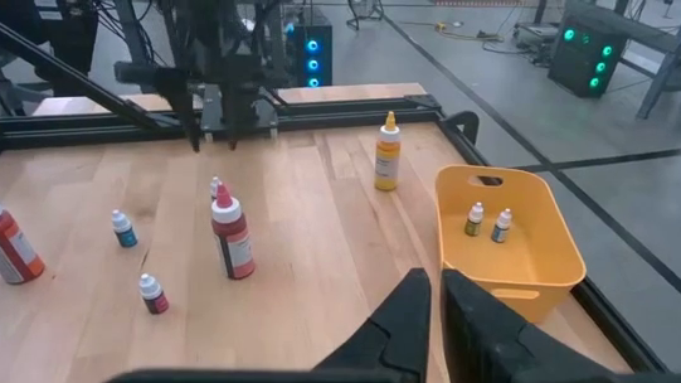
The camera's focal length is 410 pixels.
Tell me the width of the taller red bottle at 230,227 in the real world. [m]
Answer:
It's about 0.033 m across.
